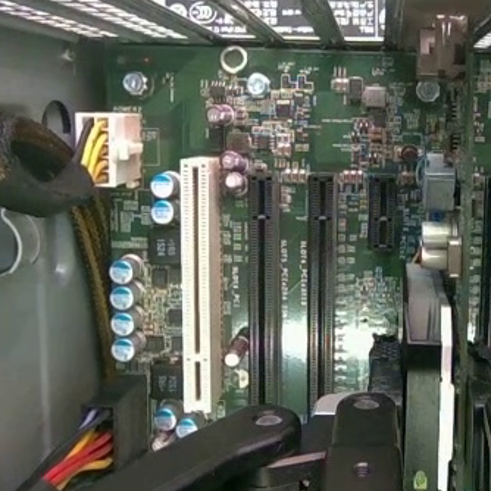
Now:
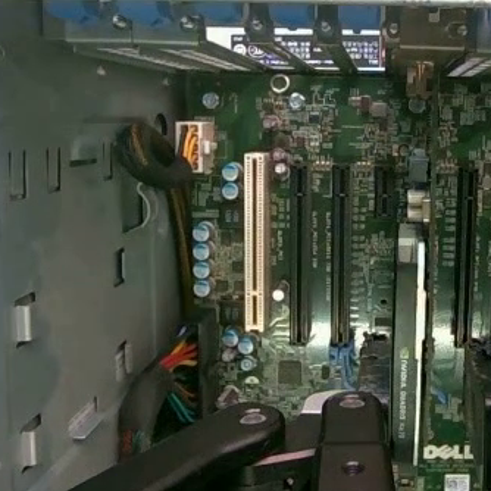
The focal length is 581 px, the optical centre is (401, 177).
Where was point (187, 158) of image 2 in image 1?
[88, 165]
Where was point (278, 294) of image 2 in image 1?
[232, 358]
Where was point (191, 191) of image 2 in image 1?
[108, 212]
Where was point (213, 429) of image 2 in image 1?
on the gripper
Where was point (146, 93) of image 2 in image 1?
[26, 69]
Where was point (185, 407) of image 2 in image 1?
out of view
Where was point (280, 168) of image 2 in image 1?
[233, 179]
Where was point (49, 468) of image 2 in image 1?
out of view
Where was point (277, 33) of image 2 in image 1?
out of view
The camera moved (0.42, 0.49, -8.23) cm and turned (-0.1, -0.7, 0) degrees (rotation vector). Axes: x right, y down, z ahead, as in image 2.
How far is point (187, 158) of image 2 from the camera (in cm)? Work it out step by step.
Same point in image 1: (88, 165)
Lens distortion: small
With the camera's turn undone = (88, 165) rotated by (0.1, 0.7, 0) degrees = (97, 164)
Shift in x = 97 − 187 = -90 px
Pixels from centre = 97 − 401 = -304 px
Depth = (focal length × move right − pixels from centre × move ahead) / shift = (581 × 0.42 − (-304) × (-8.23)) / (-90) = (244.02 − 2501.92) / (-90) = -2257.9 / (-90) = 25.1 cm
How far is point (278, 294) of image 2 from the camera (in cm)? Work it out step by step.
Same point in image 1: (232, 358)
Lens distortion: small
With the camera's turn undone = (232, 358) rotated by (0.1, 0.7, 0) degrees = (240, 356)
Shift in y = 356 − 294 = 62 px
Pixels from centre = 356 − 177 = 179 px
Depth = (focal length × move down − pixels from centre × move ahead) / shift = (581 × 0.49 − 179 × (-8.23)) / 62 = (284.69 − (-1473.17)) / 62 = 1757.86 / 62 = 28.4 cm
